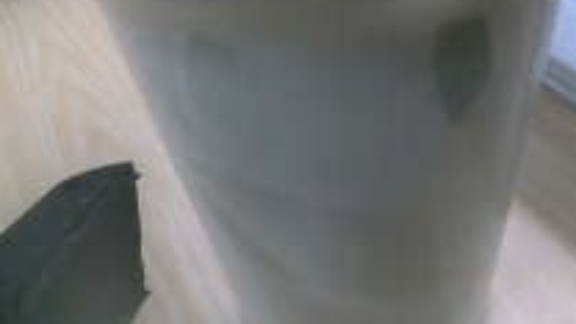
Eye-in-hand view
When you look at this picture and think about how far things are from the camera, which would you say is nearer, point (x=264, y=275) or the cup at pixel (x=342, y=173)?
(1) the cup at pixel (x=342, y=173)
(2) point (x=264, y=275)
(1)
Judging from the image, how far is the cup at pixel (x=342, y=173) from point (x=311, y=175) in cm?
0.5cm
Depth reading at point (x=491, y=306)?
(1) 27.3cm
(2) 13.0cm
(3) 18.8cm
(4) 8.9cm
(3)
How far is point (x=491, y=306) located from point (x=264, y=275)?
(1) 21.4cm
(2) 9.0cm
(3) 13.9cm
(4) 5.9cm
(2)
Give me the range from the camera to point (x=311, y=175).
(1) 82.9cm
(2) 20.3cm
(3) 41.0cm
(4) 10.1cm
(4)
